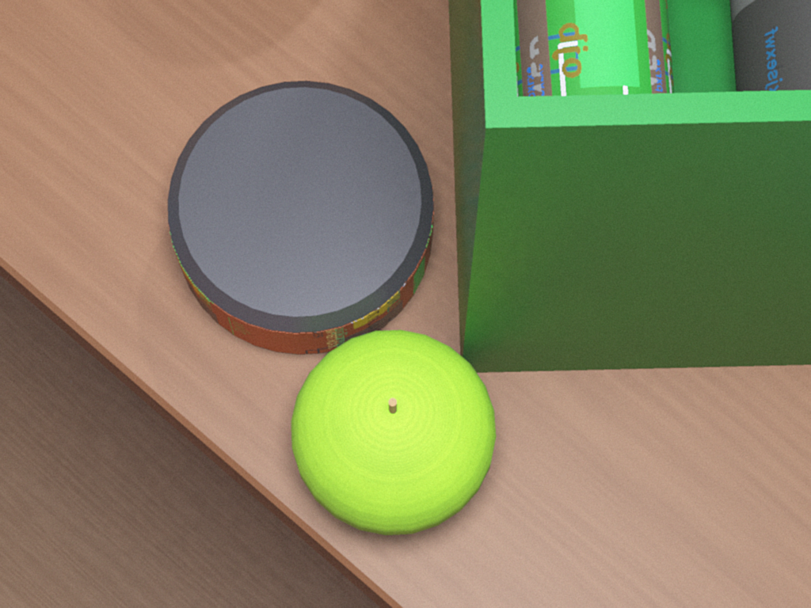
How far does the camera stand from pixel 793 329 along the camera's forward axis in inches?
24.75

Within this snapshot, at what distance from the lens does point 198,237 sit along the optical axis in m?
0.646

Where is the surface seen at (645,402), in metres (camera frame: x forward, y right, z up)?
(0.667, 0.078, -0.032)

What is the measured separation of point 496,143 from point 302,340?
195 millimetres

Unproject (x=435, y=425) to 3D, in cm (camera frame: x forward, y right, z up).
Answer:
(60.7, 0.9, -3.6)

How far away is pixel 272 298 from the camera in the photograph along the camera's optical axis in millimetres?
641

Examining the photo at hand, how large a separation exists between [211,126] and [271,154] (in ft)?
0.071

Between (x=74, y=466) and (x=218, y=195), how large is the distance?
0.656 m

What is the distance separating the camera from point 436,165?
69.0 centimetres

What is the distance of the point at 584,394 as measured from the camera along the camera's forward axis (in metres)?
0.668

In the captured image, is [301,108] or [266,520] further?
[266,520]

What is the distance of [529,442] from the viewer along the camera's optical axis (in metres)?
0.664

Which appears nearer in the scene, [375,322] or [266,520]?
[375,322]

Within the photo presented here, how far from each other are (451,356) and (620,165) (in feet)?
0.497

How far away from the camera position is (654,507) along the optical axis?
65.8 cm

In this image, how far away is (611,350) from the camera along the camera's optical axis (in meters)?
0.647
